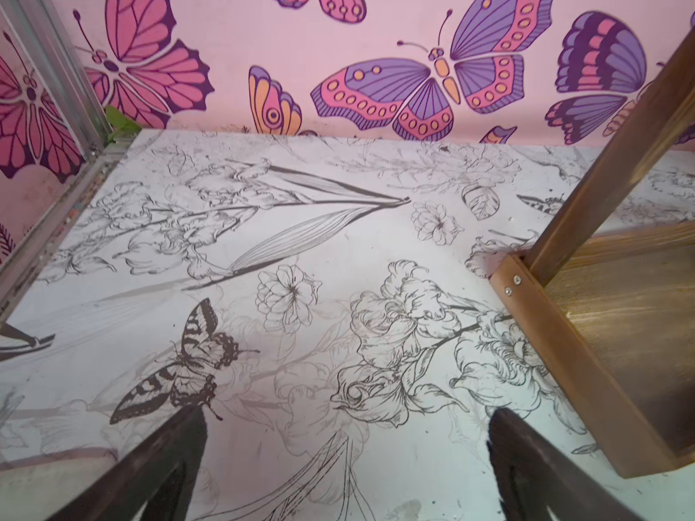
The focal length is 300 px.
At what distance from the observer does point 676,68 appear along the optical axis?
0.14 m

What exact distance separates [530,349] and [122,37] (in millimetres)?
525

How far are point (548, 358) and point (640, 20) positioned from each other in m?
0.46

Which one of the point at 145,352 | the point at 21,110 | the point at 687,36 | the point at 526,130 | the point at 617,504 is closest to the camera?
the point at 617,504

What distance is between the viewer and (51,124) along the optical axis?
1.170 feet

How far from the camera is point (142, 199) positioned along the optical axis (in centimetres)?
31.1

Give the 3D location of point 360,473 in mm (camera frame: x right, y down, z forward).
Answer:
(8, 118, 180)

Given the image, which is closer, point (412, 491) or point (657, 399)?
point (412, 491)

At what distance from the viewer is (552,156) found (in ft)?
1.45

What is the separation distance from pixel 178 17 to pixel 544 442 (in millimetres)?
471

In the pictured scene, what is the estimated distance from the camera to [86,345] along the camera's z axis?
0.701 ft

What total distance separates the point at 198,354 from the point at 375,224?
0.641 feet

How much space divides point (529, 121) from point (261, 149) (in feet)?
1.35

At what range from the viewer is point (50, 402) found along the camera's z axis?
190 millimetres

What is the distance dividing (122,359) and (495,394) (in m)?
0.26

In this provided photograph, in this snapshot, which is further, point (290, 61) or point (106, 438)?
point (290, 61)

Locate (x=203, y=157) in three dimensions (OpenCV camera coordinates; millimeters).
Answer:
(-177, -120, 367)

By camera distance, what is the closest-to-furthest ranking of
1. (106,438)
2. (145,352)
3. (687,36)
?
(687,36)
(106,438)
(145,352)

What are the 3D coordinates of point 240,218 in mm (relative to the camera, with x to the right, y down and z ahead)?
(-109, -40, 305)

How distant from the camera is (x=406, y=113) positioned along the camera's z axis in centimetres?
44.0

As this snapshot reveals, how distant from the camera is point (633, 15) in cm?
37.9

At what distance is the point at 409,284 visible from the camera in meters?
0.27

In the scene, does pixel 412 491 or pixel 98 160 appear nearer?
pixel 412 491
